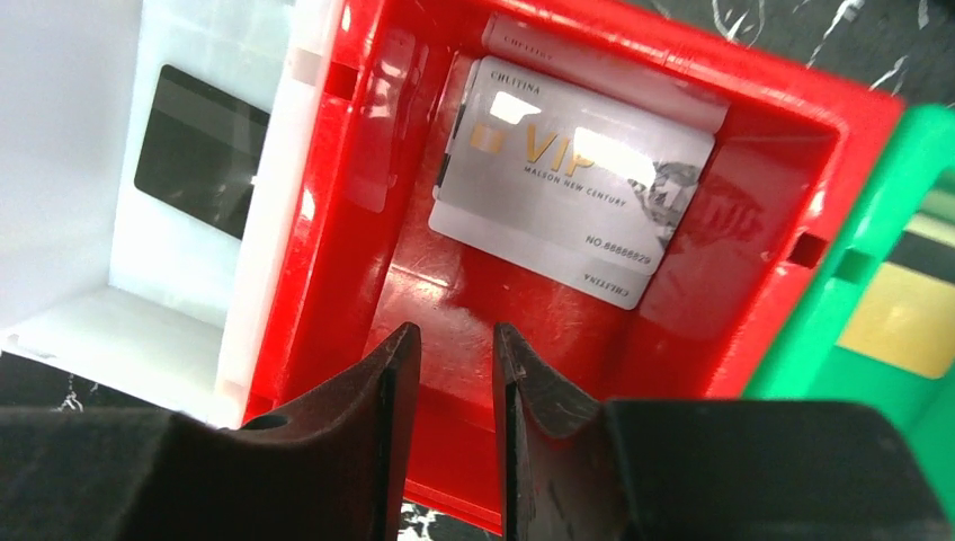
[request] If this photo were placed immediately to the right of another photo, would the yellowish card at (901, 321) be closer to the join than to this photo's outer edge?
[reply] no
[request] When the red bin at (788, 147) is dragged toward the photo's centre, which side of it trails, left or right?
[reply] right
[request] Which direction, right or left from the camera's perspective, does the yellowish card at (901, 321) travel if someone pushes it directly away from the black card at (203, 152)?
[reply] right
